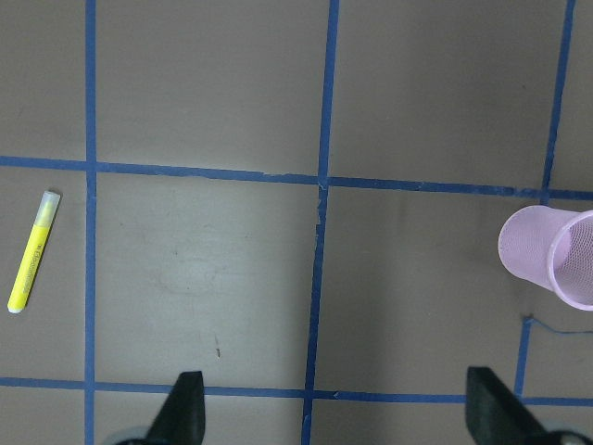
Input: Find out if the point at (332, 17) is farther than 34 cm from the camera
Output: yes
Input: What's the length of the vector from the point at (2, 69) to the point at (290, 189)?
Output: 31.1 cm
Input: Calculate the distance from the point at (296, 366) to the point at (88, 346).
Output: 22.7 cm
